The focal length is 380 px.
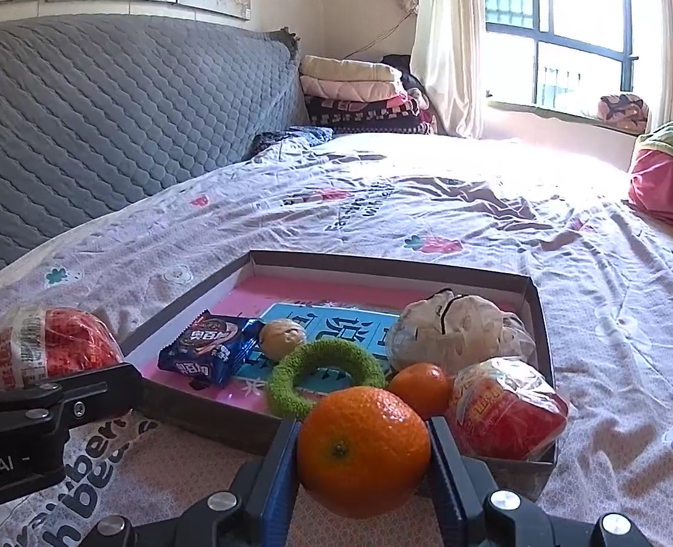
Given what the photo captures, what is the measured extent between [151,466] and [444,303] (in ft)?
0.729

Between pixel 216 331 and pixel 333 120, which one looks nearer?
pixel 216 331

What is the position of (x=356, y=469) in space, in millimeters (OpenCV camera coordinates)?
(4, 49, 88)

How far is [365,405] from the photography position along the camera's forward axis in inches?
3.86

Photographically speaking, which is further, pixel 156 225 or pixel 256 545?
pixel 156 225

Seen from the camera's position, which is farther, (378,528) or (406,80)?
(406,80)

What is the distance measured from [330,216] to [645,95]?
10.358 feet

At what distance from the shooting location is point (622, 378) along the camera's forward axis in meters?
0.226

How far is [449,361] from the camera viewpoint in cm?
22.5

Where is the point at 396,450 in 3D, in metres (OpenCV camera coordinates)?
(0.015, 0.045, 0.089)

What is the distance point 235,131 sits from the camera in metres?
1.300

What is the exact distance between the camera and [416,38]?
229.7 centimetres

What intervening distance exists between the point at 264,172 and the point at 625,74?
3.546 m

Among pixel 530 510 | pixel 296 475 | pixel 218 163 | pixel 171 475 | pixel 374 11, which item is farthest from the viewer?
pixel 374 11

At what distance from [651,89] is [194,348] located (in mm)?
3323

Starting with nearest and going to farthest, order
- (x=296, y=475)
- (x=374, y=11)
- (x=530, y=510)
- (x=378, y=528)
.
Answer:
(x=530, y=510), (x=296, y=475), (x=378, y=528), (x=374, y=11)

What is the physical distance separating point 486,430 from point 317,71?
79.88 inches

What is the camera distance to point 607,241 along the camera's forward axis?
1.569 ft

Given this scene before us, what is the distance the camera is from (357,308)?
35.0cm

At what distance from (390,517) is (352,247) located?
363mm

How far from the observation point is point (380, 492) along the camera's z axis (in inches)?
3.40

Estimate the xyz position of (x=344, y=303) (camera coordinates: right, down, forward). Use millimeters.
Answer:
(7, 29, 361)

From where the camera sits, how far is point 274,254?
1.395ft
